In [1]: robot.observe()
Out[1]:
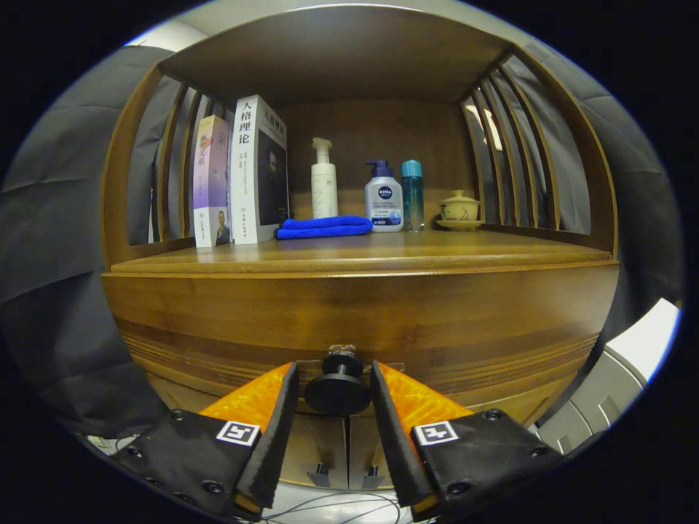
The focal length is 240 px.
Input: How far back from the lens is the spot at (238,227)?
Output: 0.285 metres.
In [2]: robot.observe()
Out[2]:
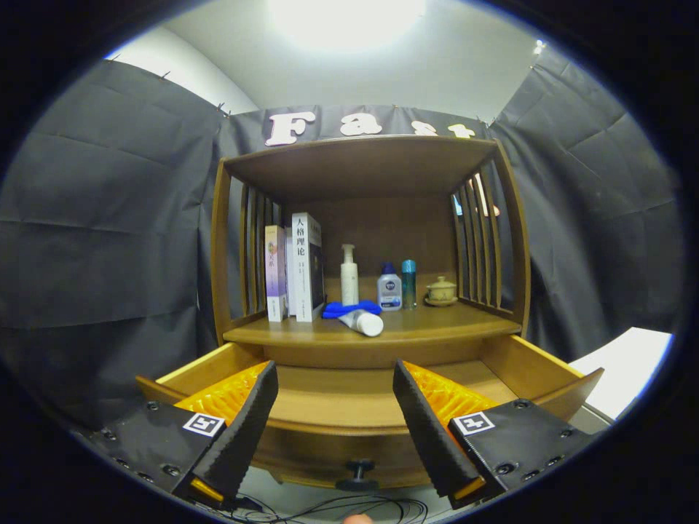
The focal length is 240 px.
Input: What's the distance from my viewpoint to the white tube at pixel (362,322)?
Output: 0.360 metres.
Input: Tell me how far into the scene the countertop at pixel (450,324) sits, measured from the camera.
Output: 0.396 metres.
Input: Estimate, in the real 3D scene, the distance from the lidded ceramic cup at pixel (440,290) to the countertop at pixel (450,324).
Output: 0.182 metres.
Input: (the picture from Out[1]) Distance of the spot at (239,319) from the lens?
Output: 0.155 metres.
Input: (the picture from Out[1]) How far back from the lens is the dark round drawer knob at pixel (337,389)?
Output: 0.117 metres.
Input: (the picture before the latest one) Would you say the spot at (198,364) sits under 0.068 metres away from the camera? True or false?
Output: False.
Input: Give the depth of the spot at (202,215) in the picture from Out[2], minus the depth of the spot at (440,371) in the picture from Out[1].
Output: 0.719 metres.
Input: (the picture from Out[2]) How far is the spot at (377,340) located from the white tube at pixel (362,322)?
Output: 0.042 metres.
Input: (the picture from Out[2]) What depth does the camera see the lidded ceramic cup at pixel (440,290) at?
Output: 0.565 metres.
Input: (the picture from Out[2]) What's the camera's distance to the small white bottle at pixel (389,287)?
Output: 0.567 metres.
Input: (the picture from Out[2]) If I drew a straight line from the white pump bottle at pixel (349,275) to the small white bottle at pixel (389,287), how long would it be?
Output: 0.103 metres.
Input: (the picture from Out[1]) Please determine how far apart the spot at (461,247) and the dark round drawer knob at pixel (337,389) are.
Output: 0.157 metres.
